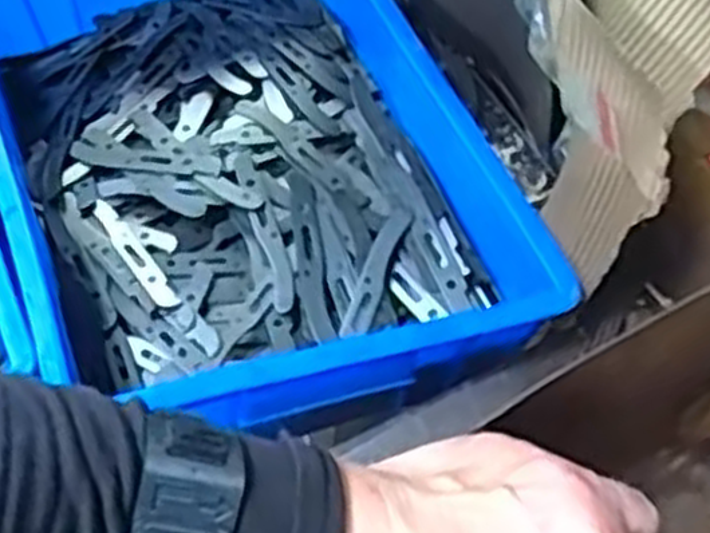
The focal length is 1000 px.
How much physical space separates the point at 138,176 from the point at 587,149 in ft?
1.03

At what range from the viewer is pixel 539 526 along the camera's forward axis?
0.40 m

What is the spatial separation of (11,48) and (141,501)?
552mm

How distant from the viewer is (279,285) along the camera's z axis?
0.65 metres

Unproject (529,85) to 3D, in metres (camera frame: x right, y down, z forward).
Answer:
(0.113, -0.120, 0.665)

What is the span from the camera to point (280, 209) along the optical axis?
671 millimetres

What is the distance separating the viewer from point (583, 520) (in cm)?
39.3

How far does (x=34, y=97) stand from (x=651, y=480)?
515 millimetres

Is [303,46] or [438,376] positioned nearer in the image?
[438,376]

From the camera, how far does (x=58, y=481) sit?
320 mm

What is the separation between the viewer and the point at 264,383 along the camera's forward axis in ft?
1.79

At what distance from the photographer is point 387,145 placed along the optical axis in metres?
0.69

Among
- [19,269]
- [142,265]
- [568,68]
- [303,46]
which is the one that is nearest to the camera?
[568,68]

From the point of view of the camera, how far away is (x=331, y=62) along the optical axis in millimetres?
747

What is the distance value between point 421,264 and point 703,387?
0.17 m

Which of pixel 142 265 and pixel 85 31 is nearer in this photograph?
pixel 142 265

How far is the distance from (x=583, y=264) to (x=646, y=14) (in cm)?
15.8

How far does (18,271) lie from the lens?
0.58 m

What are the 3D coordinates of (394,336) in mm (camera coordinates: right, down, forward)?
(20, 37, 567)

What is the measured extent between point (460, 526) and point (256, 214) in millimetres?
331

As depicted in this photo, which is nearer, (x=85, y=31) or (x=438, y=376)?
(x=438, y=376)

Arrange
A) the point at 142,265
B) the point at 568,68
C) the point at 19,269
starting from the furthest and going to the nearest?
1. the point at 142,265
2. the point at 19,269
3. the point at 568,68

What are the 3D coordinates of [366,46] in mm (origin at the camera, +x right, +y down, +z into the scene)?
(8, -165, 742)
